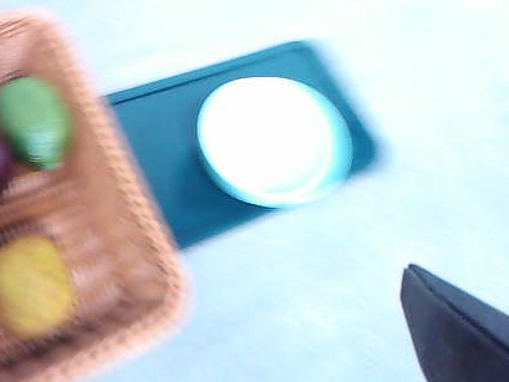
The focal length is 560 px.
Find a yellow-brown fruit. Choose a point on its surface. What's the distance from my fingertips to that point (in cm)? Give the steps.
Where the fingertips would meet: pixel (199, 283), depth: about 12.3 cm
Yellow-brown fruit: pixel (30, 285), depth: about 38.3 cm
Ahead = object depth - fingertip depth = 38.3 - 12.3 = 26.0 cm
Right of the fingertips: about -11.2 cm
Down from the fingertips: about 6.4 cm
Total distance = sqrt(ahead^2 + right^2 + down^2) = sqrt(26.0^2 + (-11.2)^2 + 6.4^2) = 29.0 cm
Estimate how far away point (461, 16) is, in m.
0.690
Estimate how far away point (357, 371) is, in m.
0.461
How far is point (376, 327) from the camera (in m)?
0.482
